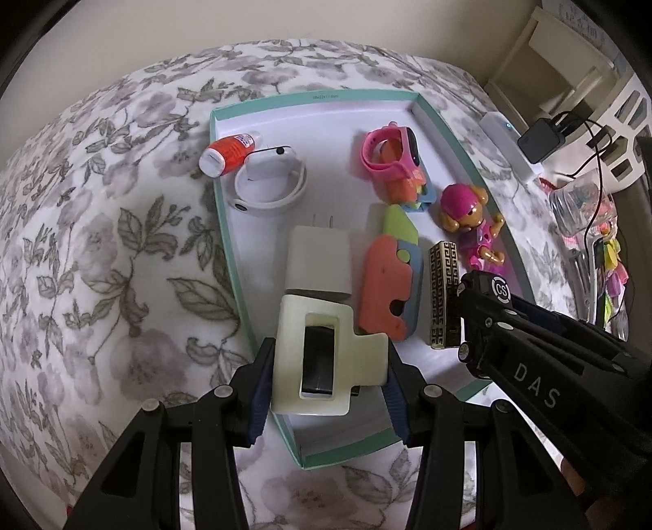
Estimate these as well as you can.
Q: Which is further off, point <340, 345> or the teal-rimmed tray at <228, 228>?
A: the teal-rimmed tray at <228, 228>
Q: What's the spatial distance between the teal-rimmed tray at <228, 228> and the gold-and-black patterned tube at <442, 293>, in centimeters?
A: 15.3 cm
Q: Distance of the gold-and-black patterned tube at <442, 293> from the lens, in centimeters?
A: 16.2 cm
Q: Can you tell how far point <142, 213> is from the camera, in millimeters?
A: 170 mm
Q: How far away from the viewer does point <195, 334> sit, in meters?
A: 0.155 m
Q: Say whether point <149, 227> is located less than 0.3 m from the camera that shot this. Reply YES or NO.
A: YES
